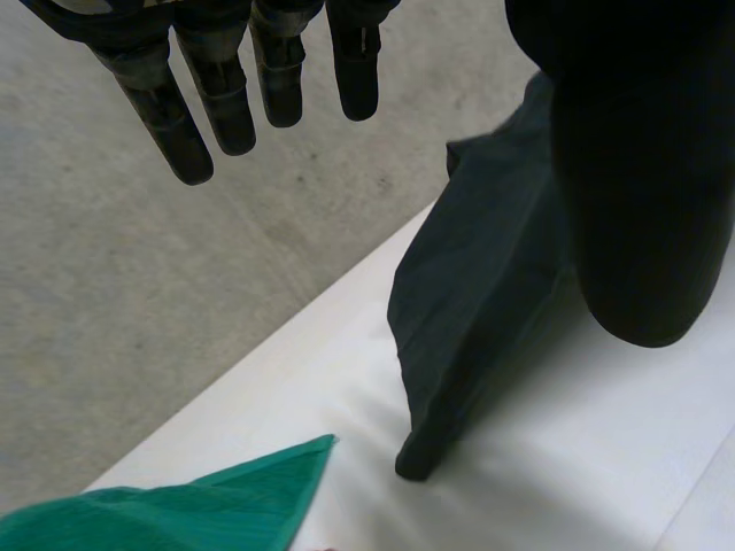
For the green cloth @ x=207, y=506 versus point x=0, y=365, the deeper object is point x=0, y=365.
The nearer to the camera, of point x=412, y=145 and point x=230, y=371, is point x=230, y=371.
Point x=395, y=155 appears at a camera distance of 28.3 inches.
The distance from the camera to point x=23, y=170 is 20.1 inches.
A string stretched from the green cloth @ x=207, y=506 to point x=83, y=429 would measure 13.9 inches.
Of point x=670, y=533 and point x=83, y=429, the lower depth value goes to point x=670, y=533.
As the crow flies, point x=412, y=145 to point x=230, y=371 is 17.6 inches.
